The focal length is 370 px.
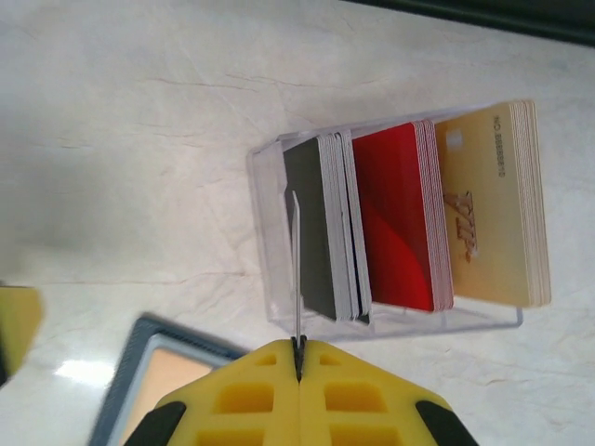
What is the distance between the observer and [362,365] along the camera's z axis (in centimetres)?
7.6

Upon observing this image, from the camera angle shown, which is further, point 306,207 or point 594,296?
point 594,296

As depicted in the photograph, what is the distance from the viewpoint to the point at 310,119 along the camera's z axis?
0.22m

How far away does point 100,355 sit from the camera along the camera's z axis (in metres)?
0.22

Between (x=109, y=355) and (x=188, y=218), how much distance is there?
0.10 meters

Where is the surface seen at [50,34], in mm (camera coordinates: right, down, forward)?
(-141, -110, 211)

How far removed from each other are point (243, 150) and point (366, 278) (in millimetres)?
106

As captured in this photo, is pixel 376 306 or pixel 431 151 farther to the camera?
pixel 376 306

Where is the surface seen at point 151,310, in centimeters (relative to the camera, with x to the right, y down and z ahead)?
(-8.6, 5.2, 22.0)

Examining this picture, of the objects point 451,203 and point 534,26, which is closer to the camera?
point 451,203

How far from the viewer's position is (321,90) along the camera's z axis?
22.0cm

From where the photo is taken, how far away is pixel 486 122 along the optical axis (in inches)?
6.01

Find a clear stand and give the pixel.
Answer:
[264, 232]

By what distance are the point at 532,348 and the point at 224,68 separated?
26.1 cm

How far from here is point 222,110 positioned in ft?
0.71

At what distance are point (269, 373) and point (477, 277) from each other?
13.0 centimetres

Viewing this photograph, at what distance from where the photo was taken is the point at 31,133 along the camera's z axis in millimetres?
212

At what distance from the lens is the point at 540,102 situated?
227 millimetres
